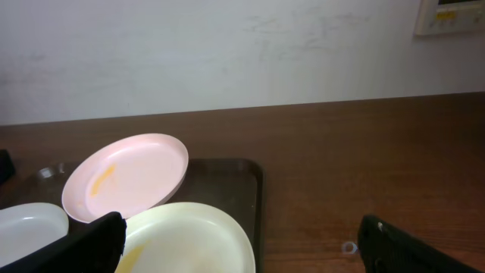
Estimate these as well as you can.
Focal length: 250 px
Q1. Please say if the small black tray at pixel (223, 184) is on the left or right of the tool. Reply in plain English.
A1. To grasp the small black tray at pixel (223, 184), the jaws have to slide left.

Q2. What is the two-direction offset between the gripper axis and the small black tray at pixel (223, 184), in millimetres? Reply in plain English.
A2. The in-plane displacement from the gripper axis to the small black tray at pixel (223, 184) amounts to 27 millimetres to the left and 150 millimetres down.

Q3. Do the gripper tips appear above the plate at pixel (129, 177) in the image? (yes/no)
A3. No.

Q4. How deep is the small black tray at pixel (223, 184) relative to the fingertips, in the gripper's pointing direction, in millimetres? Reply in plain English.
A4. Along where the gripper points, the separation between its tips and the small black tray at pixel (223, 184) is 235 millimetres.

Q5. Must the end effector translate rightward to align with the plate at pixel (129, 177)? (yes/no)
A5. No

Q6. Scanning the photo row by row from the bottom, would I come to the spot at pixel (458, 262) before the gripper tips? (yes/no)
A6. Yes.

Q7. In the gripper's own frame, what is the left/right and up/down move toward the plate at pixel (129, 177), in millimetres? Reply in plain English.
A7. The alignment correction needed for the plate at pixel (129, 177) in the end effector's frame is 181 millimetres to the left and 155 millimetres down.

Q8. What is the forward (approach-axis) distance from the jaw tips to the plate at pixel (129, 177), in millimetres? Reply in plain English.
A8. The axial distance from the jaws to the plate at pixel (129, 177) is 258 millimetres.

